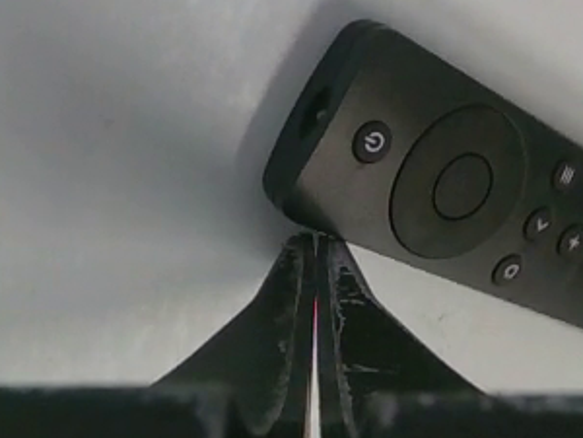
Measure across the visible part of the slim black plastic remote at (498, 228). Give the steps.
Actual span ≈ 3.7 cm
Endpoints: (467, 285), (554, 131)
Apparent span = √((554 - 467)² + (285 - 131)²) = 177 px
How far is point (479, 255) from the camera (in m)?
0.157
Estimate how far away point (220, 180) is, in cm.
13.6
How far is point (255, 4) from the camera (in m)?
0.126
